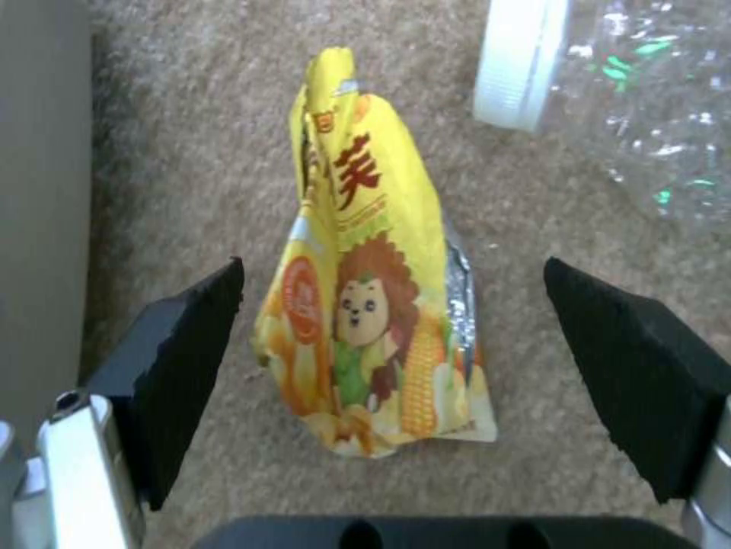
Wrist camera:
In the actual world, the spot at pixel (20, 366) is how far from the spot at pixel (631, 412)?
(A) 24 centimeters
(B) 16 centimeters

(B) 16 centimeters

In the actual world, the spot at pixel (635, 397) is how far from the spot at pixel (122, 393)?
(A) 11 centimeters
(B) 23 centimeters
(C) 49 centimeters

(A) 11 centimeters

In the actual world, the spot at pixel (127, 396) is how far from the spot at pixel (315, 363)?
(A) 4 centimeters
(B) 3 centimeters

(A) 4 centimeters

